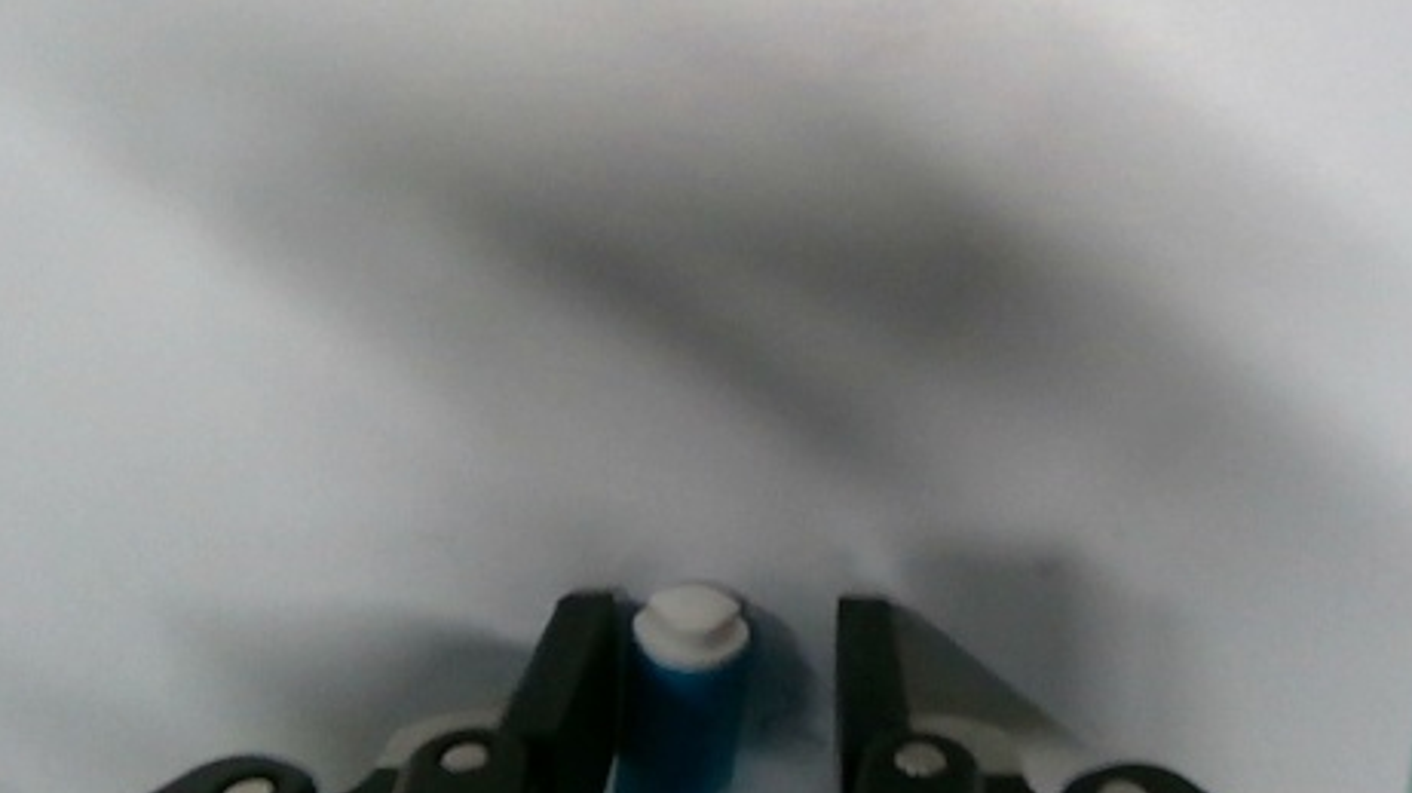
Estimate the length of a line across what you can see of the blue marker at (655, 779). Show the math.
Actual size ≈ 1.5 cm
Edges: (615, 774), (727, 789)
Apparent size = √((727 - 615)² + (789 - 774)²) = 113 px
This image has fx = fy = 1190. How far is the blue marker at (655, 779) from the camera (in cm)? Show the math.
Distance from the camera = focal length × actual size / apparent size = 1190 × 1.5 / 113 = 15.8 cm
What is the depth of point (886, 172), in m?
0.152
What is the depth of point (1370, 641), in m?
0.160
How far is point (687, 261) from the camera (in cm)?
15.4
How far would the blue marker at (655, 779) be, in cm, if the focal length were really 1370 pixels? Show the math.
Distance from the camera = focal length × actual size / apparent size = 1370 × 1.5 / 113 = 18.2 cm
